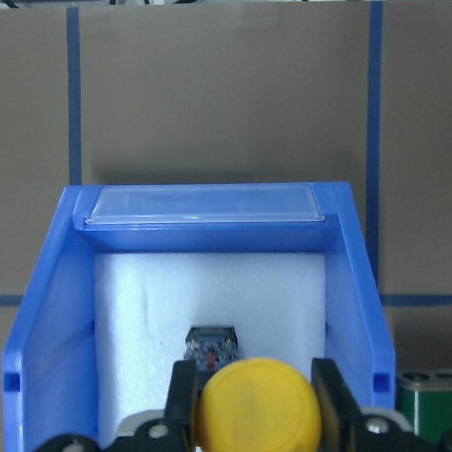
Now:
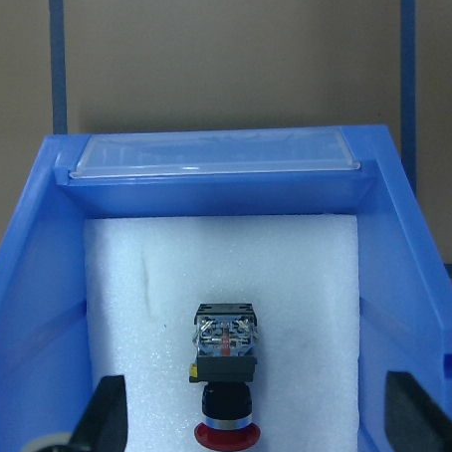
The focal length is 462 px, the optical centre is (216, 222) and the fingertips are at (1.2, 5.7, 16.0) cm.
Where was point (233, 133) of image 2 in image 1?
[222, 187]
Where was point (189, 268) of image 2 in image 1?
[183, 296]
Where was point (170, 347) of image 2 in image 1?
[165, 361]
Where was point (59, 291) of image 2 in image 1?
[73, 315]
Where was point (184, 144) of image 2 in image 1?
[181, 197]
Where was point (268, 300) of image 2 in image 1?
[248, 323]
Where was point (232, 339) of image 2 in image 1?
[216, 356]
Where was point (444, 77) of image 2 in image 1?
[403, 136]
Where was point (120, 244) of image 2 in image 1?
[125, 275]
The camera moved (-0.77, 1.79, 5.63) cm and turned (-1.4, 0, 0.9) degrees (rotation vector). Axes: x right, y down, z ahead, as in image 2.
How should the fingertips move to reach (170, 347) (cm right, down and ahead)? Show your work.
Match in image 1: (165, 361)
Lens distortion: small
With the camera's turn undone = (165, 361) rotated by (1.4, 0, -0.9) degrees = (167, 350)
Disparity in x = 167 - 170 = -3 px, too small to triangulate
Depth by eye: about 29.2 cm
Right of the camera = (x - centre x) * depth / focal length = (170 - 216) * 29.2 / 462 = -2.9 cm
Down from the camera = (y - centre y) * depth / focal length = (347 - 222) * 29.2 / 462 = 7.9 cm
Offset = (right, down, depth) - fingertips = (-2.9, 7.9, 29.2) - (1.2, 5.7, 16.0) = (-4.1, 2.2, 13.2) cm
Between the fingers? no
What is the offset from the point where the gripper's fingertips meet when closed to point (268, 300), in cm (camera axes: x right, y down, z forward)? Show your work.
Match in image 1: (248, 323)
Lens distortion: small
With the camera's turn undone = (248, 323) rotated by (1.4, 0, -0.9) degrees = (249, 311)
Disparity in x = 249 - 268 = -19 px
Pixels from centre = 249 - 216 = 33 px
Depth = (focal length * move right - pixels from centre * move ahead) / disparity = (462 * (-0.77) - 33 * 5.63) / (-19) = (-355.74 - 185.79) / (-19) = -541.53 / (-19) = 28.5 cm
Right of the camera = (x - centre x) * depth / focal length = (268 - 216) * 28.5 / 462 = 3.2 cm
Down from the camera = (y - centre y) * depth / focal length = (300 - 222) * 28.5 / 462 = 4.8 cm
Offset = (right, down, depth) - fingertips = (3.2, 4.8, 28.5) - (1.2, 5.7, 16.0) = (2.0, -0.9, 12.5) cm
Between the fingers? no
